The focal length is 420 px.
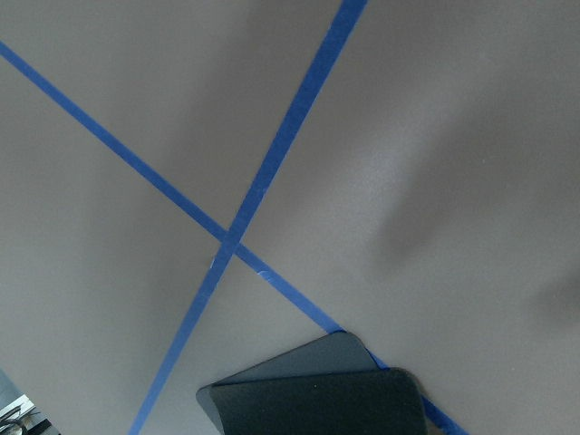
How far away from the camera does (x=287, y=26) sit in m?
0.20

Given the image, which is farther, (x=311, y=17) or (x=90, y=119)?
(x=90, y=119)

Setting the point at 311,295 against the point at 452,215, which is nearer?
the point at 452,215

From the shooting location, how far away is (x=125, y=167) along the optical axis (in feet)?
0.93

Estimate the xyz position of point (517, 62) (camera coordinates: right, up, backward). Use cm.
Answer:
(8.6, 5.8, -15.8)

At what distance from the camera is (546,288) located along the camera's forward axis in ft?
0.59

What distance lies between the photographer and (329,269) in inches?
9.12

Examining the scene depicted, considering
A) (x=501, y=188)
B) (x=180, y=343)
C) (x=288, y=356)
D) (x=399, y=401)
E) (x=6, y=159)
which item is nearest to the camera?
(x=501, y=188)

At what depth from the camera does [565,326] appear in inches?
7.14

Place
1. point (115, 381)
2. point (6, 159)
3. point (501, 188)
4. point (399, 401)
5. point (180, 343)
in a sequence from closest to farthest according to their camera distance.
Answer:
1. point (501, 188)
2. point (399, 401)
3. point (180, 343)
4. point (6, 159)
5. point (115, 381)

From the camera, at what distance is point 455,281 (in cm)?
19.9

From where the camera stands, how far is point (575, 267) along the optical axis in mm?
172

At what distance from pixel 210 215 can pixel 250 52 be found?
0.331 ft

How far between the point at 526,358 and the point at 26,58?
360mm

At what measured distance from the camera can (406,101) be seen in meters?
0.18

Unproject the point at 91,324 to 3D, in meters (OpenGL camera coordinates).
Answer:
(-0.179, -0.098, -0.377)

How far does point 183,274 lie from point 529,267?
0.692 ft

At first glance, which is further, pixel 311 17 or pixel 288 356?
pixel 288 356

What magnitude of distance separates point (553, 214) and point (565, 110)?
0.04 meters

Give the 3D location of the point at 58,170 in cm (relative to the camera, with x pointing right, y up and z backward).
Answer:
(-17.9, 3.5, -32.3)

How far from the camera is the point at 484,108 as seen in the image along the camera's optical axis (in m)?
0.17

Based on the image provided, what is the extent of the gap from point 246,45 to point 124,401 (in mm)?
347

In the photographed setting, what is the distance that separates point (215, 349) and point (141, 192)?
124 mm
